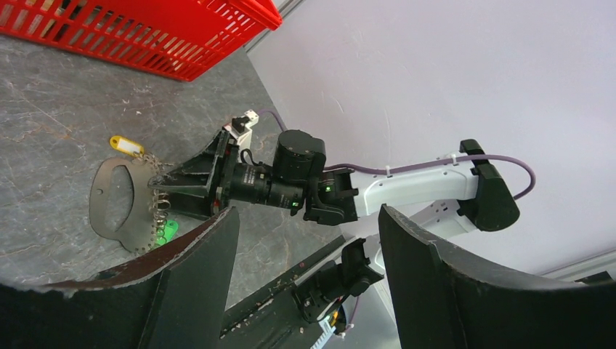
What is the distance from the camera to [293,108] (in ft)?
3.321

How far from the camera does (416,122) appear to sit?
859 mm

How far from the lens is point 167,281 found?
2.94 inches

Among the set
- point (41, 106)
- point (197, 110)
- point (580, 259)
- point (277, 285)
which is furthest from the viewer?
point (580, 259)

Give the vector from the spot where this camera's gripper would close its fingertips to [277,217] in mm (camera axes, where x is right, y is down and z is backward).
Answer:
(-77, 75, -540)

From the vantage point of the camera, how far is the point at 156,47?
524 millimetres

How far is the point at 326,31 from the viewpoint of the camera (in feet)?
3.128

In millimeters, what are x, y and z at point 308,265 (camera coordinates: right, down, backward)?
(-10, 198, -691)

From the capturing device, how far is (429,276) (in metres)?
0.088

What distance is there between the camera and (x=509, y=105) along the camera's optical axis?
30.12 inches

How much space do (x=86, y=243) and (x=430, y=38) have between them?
0.868 m

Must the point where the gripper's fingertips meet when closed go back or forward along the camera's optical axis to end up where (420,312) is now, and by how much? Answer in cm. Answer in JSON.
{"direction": "back", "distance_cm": 5.4}

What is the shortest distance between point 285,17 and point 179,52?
55.0 centimetres

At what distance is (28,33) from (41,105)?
4.02 inches

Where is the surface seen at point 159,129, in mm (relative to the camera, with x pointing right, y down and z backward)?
(-266, -79, -541)

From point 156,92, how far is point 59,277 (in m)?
0.368

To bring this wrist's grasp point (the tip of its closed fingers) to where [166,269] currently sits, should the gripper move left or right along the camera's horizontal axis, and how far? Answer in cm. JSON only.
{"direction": "left", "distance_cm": 3.5}

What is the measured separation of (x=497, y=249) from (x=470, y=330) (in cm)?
86.5

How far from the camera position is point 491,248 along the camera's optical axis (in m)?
0.800

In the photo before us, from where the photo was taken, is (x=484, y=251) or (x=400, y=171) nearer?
(x=400, y=171)

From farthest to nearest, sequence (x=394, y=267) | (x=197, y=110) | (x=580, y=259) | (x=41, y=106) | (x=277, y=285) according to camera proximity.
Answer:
(x=580, y=259) > (x=197, y=110) > (x=277, y=285) > (x=41, y=106) > (x=394, y=267)

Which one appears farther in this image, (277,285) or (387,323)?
(387,323)

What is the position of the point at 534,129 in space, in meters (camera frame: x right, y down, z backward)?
(0.531, -0.111, -0.746)

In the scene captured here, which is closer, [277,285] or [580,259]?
[277,285]

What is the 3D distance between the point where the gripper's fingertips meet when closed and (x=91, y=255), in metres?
0.333

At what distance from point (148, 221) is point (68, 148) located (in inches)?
5.28

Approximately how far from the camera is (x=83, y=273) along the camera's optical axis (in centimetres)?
34.1
